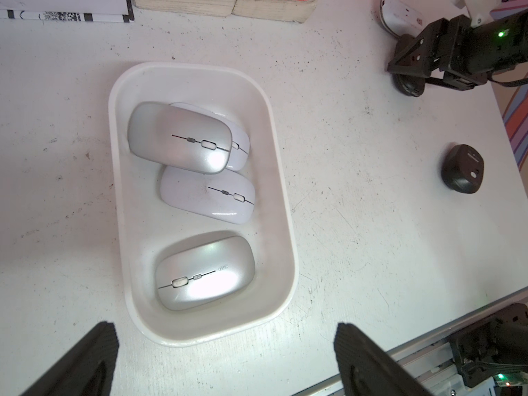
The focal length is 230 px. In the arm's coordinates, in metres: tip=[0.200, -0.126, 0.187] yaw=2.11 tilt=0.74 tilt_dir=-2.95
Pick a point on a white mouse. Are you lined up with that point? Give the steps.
White mouse: pixel (219, 196)
Spot straight below the gripper: (188, 290)
Error right in the picture ≈ 0.030 m
Error up in the picture ≈ 0.094 m
Picture right, in the arm's axes = (cos(yaw), sin(yaw)) = (cos(2.11), sin(2.11)) = (-0.513, 0.858)
Picture up, in the arm's axes = (-sin(yaw), cos(yaw)) = (-0.858, -0.513)
Move = error right × picture right + error up × picture up = 0.030 × (-0.513, 0.858) + 0.094 × (-0.858, -0.513) = (-0.096, -0.022) m
Target = tip + move = (0.200, -0.126) + (-0.096, -0.022) = (0.104, -0.148) m
Distance to move = √((-0.096)² + (-0.022)²) = 0.098 m
Lined up (within 0.02 m)? 0.098 ≥ 0.02, so no
